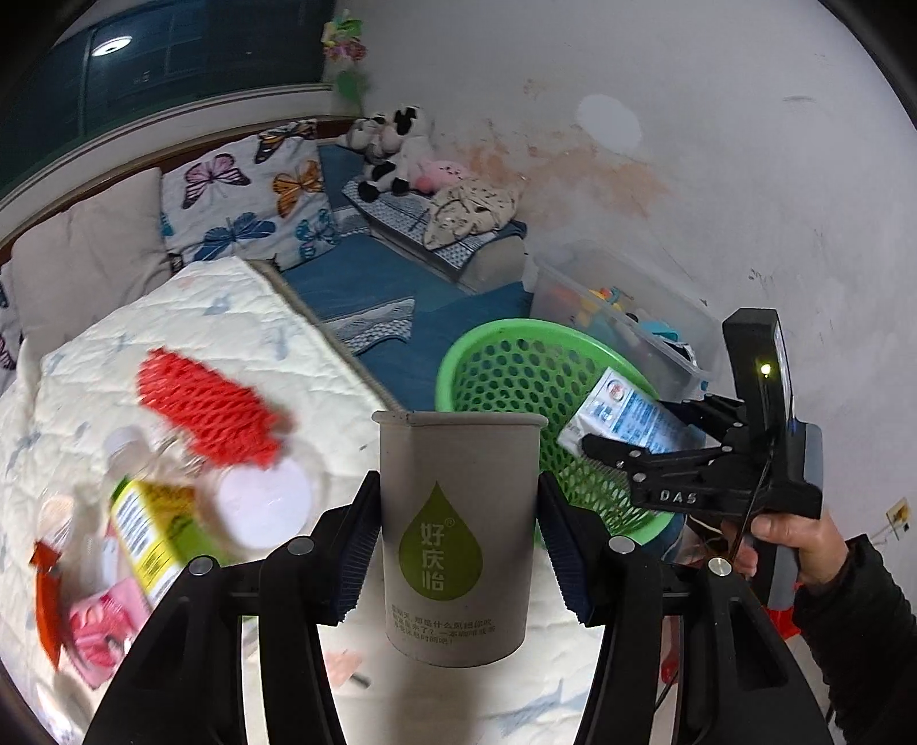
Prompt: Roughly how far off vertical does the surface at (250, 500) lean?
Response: 90 degrees.

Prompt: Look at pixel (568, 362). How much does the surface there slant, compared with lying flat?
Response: 82 degrees.

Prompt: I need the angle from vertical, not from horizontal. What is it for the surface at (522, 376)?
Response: 6 degrees.

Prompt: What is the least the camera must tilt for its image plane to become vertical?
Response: 44 degrees.

